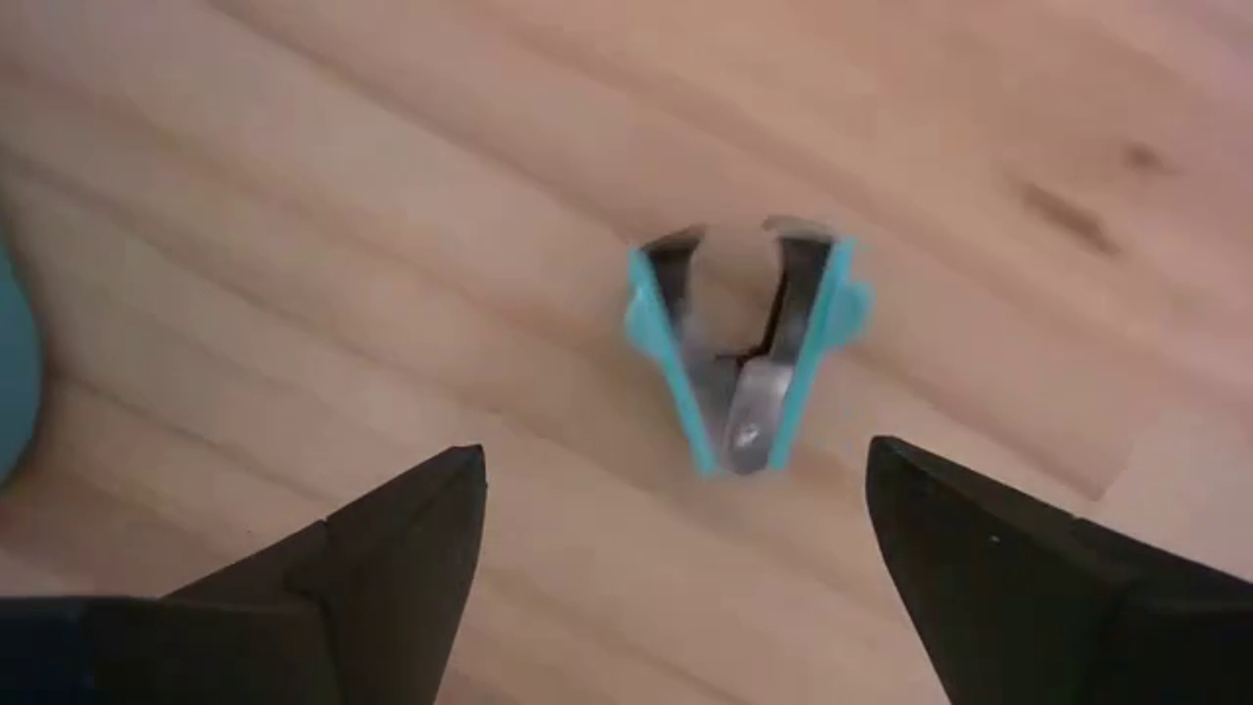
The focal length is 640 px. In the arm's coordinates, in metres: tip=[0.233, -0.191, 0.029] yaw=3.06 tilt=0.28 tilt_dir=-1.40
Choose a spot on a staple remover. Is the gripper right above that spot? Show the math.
Staple remover: pixel (748, 359)
Spot straight below the gripper: (679, 428)
Gap right in the picture ≈ 0.014 m
Gap up in the picture ≈ 0.016 m
Picture right, in the arm's axes = (cos(yaw), sin(yaw)) = (cos(3.06), sin(3.06)) = (-0.997, 0.082)
Picture up, in the arm's axes = (-sin(yaw), cos(yaw)) = (-0.082, -0.997)
Move = gap right * picture right + gap up * picture up = 0.014 * (-0.997, 0.082) + 0.016 * (-0.082, -0.997) = (-0.015, -0.015) m
New position = tip + move = (0.233, -0.191) + (-0.015, -0.015) = (0.218, -0.206) m
Distance to move = sqrt((-0.015)^2 + (-0.015)^2) = 0.021 m
Lined up (within 0.02 m)? 0.021 >= 0.02, so no
